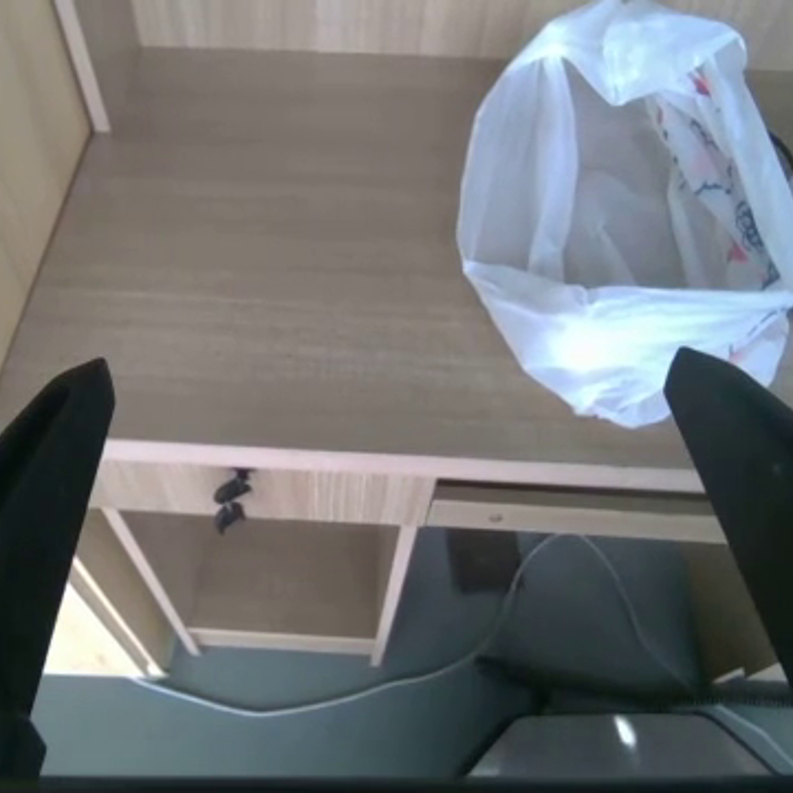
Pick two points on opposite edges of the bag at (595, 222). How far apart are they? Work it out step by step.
True span ≈ 21.7 cm
Endpoints: (464, 266), (781, 160)
Apparent span = sqrt((781 - 464)^2 + (266 - 160)^2) = 334 px
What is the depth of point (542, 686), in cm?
106.3
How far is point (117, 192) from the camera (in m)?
0.621
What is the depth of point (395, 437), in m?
0.489
